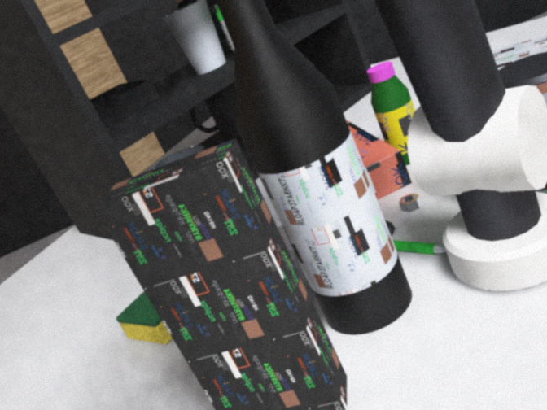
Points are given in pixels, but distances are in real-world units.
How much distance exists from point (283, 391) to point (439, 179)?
0.187 meters

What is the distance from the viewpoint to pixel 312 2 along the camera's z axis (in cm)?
101.6

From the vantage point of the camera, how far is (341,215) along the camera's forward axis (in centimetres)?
41.9

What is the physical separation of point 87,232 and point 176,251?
664mm

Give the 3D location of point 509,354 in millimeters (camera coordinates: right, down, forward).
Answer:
(155, 98, 385)

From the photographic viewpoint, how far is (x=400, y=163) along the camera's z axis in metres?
0.646

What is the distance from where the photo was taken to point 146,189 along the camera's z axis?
335mm

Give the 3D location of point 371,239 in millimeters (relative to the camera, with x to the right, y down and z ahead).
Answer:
(73, 26, 435)

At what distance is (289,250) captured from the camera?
0.517 metres

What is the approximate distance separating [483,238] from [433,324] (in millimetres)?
76

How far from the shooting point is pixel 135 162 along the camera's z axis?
253.8 centimetres

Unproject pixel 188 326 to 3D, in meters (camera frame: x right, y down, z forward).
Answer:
(-0.055, 0.079, 0.376)

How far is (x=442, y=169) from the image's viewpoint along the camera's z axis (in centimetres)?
41.9

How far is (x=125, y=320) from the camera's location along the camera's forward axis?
0.584m

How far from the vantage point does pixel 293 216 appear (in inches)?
16.80

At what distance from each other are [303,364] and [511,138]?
7.86 inches

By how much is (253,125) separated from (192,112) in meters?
0.689
